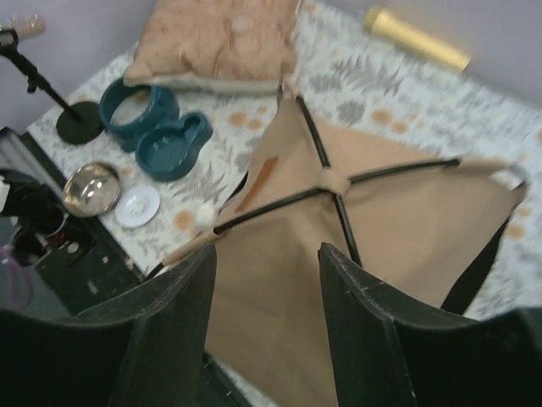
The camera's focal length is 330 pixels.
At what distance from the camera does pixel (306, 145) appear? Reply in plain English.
Pixel (306, 145) is at a depth of 27.6 centimetres.
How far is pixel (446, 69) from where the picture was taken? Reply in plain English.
In this image, the depth of pixel (446, 69) is roughly 66.8 centimetres.
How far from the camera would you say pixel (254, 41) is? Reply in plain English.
Pixel (254, 41) is at a depth of 63.7 centimetres.
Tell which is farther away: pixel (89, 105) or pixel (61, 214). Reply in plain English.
Of the pair pixel (89, 105) and pixel (61, 214), the one farther out is pixel (89, 105).
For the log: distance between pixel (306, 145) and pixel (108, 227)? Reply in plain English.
The actual distance between pixel (306, 145) and pixel (108, 227) is close to 50.2 centimetres.
